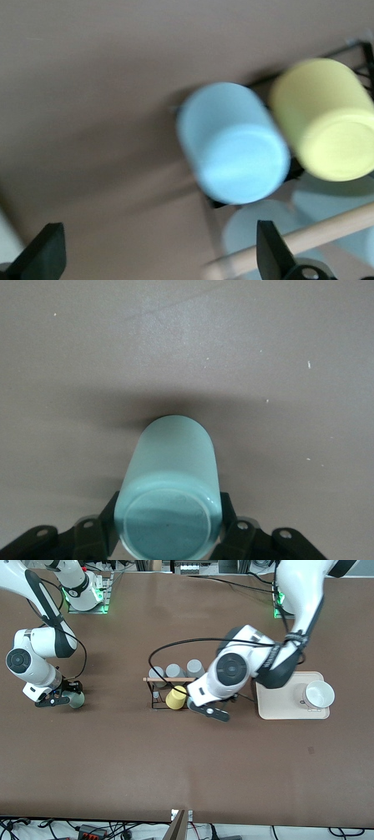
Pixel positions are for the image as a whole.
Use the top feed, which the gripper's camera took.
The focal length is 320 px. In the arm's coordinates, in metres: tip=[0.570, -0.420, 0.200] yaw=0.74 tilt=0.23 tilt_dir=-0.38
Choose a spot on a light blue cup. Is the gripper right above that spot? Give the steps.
Light blue cup: pixel (232, 143)
Where the gripper would land: (154, 108)
Error right in the image ~ 0.052 m
Error up in the image ~ 0.017 m, ignoring height (the point only appears below the landing spot because of the viewpoint)
Image right, in the arm's axes = (cos(yaw), sin(yaw)) = (cos(0.74), sin(0.74)) = (0.738, 0.674)
Image up, in the arm's axes = (-sin(yaw), cos(yaw)) = (-0.674, 0.738)
Move = error right * image right + error up * image up = 0.052 * (0.738, 0.674) + 0.017 * (-0.674, 0.738) = (0.027, 0.048) m
New position = tip + move = (0.570, -0.420) + (0.027, 0.048) = (0.597, -0.372) m
Distance to move = sqrt(0.027**2 + 0.048**2) = 0.055 m
Lined up (within 0.02 m)? 0.055 >= 0.02, so no
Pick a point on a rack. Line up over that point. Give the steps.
Rack: pixel (368, 64)
Where the gripper would land: (154, 108)
Error right in the image ~ 0.247 m
Error up in the image ~ 0.042 m
Image right, in the arm's axes = (cos(yaw), sin(yaw)) = (cos(0.74), sin(0.74)) = (0.738, 0.674)
Image up, in the arm's axes = (-sin(yaw), cos(yaw)) = (-0.674, 0.738)
Move = error right * image right + error up * image up = 0.247 * (0.738, 0.674) + 0.042 * (-0.674, 0.738) = (0.154, 0.197) m
New position = tip + move = (0.570, -0.420) + (0.154, 0.197) = (0.724, -0.223) m
Distance to move = sqrt(0.154**2 + 0.197**2) = 0.250 m
Lined up already (within 0.02 m)? 0.250 >= 0.02, so no
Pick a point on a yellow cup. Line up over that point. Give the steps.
Yellow cup: pixel (329, 118)
Where the gripper would land: (154, 108)
Error right in the image ~ 0.109 m
Error up in the image ~ 0.038 m, ignoring height (the point only appears below the landing spot because of the viewpoint)
Image right, in the arm's axes = (cos(yaw), sin(yaw)) = (cos(0.74), sin(0.74)) = (0.738, 0.674)
Image up, in the arm's axes = (-sin(yaw), cos(yaw)) = (-0.674, 0.738)
Move = error right * image right + error up * image up = 0.109 * (0.738, 0.674) + 0.038 * (-0.674, 0.738) = (0.055, 0.102) m
New position = tip + move = (0.570, -0.420) + (0.055, 0.102) = (0.625, -0.318) m
Distance to move = sqrt(0.055**2 + 0.102**2) = 0.116 m
Lined up already (within 0.02 m)? 0.116 >= 0.02, so no
